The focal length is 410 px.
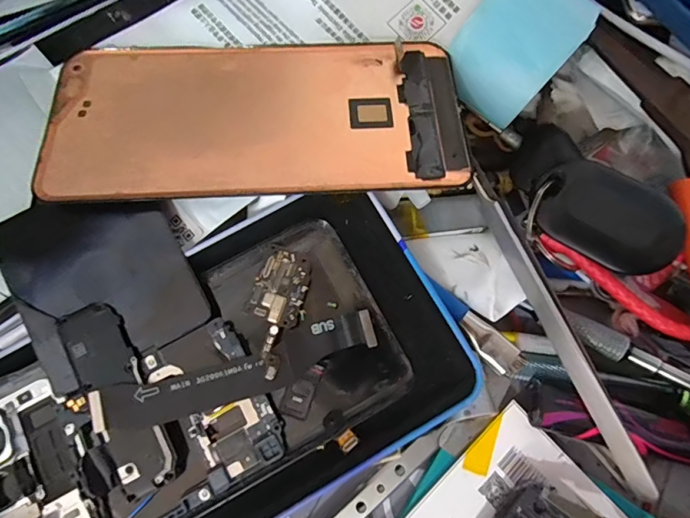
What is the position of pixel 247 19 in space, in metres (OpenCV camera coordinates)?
(-0.044, -0.108, 0.187)

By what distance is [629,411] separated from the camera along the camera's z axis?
16.7 centimetres

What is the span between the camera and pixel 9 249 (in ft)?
0.505

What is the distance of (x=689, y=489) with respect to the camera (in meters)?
0.171

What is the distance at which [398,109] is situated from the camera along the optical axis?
0.168 m

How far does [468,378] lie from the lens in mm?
142

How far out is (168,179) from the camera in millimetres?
153

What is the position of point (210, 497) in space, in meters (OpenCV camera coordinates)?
(-0.045, 0.079, 0.137)

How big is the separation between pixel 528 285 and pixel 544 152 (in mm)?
64

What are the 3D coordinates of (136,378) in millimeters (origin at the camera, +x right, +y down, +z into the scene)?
(-72, 41, 144)

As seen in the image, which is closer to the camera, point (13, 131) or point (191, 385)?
point (191, 385)

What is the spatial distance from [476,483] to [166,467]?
11.6cm

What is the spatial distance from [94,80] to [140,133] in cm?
3.6

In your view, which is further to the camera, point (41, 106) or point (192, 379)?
point (41, 106)

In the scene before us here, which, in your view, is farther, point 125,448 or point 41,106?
point 41,106

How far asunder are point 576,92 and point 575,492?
0.186m

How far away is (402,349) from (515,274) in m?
0.065

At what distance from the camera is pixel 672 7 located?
0.185 m

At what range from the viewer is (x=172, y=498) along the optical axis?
0.452 ft

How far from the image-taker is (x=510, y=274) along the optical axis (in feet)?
0.590

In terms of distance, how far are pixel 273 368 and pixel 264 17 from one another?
15.5cm
